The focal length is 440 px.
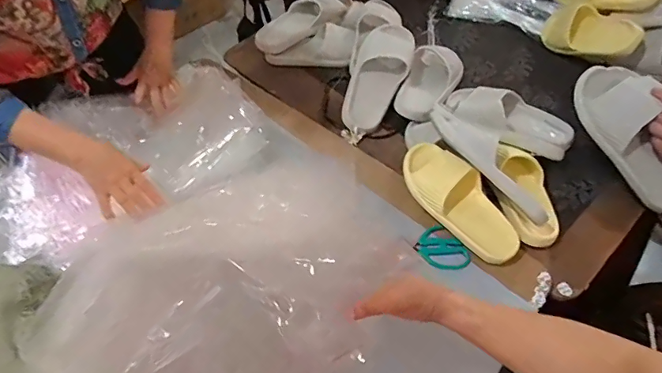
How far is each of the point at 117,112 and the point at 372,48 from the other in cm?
58.9

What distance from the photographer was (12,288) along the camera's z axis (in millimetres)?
712

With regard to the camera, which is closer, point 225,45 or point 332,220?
point 332,220

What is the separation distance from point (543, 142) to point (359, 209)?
1.357 feet

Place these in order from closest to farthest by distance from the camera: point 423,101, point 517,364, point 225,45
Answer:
point 517,364 < point 423,101 < point 225,45

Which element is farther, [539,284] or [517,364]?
[539,284]

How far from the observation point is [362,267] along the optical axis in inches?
30.74

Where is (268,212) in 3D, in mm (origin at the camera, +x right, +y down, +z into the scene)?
(-116, 47, 817)

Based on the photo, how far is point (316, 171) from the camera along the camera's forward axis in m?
0.843

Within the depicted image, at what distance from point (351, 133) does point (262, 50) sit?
38.6 centimetres

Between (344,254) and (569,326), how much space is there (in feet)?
1.386

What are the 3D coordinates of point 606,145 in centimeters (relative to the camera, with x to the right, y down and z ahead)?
(50.2, -7.6, 80.6)

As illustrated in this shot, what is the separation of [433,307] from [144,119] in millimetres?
784

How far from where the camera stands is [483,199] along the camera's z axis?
0.759 m

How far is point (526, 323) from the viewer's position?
1.428 ft

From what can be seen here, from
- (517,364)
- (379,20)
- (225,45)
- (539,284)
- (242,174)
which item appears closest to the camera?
(517,364)

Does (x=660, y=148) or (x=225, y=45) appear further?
(x=225, y=45)

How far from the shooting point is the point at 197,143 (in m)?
0.885

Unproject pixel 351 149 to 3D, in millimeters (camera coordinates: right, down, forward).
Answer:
(44, -77, 930)

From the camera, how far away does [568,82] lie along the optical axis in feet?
3.256

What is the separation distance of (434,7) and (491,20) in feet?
0.562

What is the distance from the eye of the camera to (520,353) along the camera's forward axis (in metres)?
0.434

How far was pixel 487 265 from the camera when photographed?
2.437 feet
